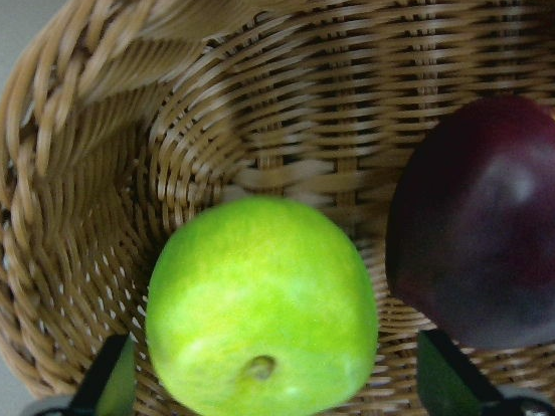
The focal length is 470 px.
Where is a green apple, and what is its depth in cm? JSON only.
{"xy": [262, 320], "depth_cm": 14.3}
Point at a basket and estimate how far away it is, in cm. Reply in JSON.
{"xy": [216, 68], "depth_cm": 18.0}
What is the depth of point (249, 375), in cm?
15.2
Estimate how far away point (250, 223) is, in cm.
15.5
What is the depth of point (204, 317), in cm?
14.6
